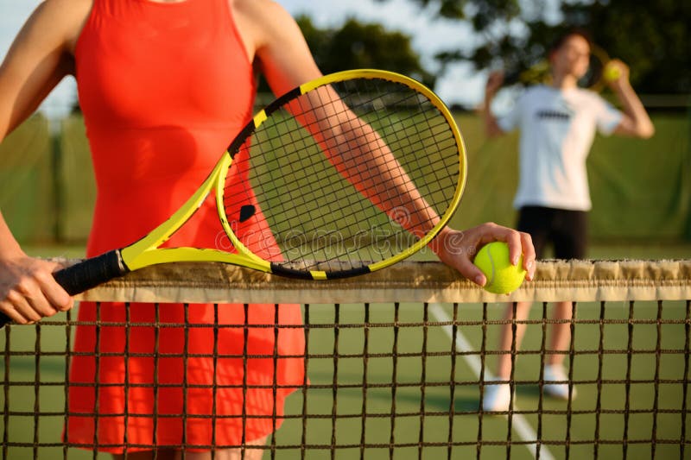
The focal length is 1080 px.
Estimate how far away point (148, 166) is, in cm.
135.2
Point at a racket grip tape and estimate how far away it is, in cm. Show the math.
Position in the image: (91, 273)
Edges: (58, 283), (122, 262)
Size in the image = √((122 - 58)² + (283 - 262)²) = 67 px
Physical size ≈ 8.1 cm
Distance = focal length · physical size / size in the image = 1080 · 8.1 / 67 = 130.6 cm
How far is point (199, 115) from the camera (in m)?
1.350
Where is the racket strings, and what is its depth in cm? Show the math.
Position in the image: (337, 199)
Edges: (230, 217), (453, 135)
Size in the image = √((453 - 230)² + (217 - 135)²) = 238 px
Physical size ≈ 33.1 cm
Distance = focal length · physical size / size in the image = 1080 · 33.1 / 238 = 150.2 cm
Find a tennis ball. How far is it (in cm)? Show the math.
Position in the image: (499, 268)
Edges: (484, 245), (514, 290)
Size in the image = √((514 - 484)² + (290 - 245)²) = 54 px
Physical size ≈ 6.4 cm
Distance = focal length · physical size / size in the image = 1080 · 6.4 / 54 = 128.0 cm
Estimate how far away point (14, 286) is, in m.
1.258
